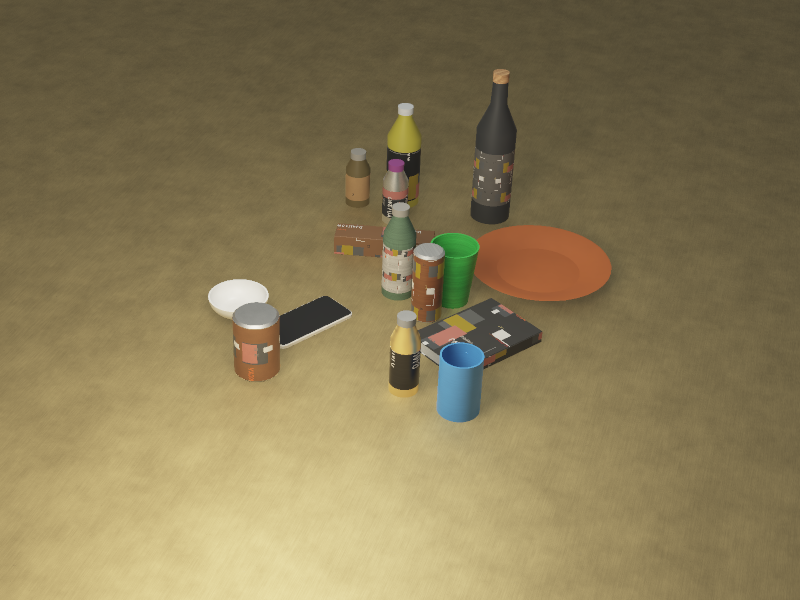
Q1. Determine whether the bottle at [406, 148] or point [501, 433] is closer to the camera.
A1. point [501, 433]

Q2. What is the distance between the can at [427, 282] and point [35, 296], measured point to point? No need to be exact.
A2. roughly 0.7 m

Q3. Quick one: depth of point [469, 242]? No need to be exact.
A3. roughly 2.3 m

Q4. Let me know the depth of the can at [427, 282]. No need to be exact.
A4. roughly 2.2 m

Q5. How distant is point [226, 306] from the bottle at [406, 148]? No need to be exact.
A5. roughly 0.5 m

